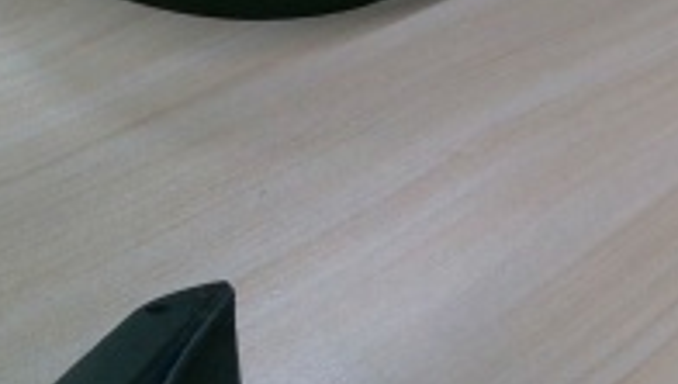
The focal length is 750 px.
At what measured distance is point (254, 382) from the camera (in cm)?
14.3

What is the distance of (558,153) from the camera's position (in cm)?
18.4

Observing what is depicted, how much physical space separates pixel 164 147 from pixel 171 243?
0.99 inches

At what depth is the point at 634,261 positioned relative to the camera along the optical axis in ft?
0.549

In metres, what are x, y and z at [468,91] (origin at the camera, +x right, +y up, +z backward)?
(0.034, 0.025, -0.193)

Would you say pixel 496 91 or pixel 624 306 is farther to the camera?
pixel 496 91

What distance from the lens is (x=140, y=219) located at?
16.1 cm

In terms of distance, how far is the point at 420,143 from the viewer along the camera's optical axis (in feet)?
0.593

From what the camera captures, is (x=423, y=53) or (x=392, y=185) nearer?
(x=392, y=185)

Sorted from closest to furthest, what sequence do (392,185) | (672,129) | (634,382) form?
(634,382)
(392,185)
(672,129)

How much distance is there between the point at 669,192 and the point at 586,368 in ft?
0.189

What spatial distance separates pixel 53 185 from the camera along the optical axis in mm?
164

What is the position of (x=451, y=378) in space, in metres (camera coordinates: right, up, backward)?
(0.023, -0.037, -0.146)

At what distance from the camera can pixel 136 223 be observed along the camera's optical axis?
0.527ft

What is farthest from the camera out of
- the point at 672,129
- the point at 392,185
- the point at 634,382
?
the point at 672,129

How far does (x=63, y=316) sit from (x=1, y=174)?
36 mm

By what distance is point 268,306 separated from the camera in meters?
0.152

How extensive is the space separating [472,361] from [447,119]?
6.4cm

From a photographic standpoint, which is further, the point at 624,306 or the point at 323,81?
the point at 323,81

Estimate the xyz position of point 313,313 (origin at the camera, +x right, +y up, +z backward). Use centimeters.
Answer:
(-0.5, -2.5, -15.2)

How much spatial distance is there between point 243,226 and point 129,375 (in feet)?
0.289

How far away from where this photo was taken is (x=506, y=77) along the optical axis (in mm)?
197

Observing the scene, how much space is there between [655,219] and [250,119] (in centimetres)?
10.0
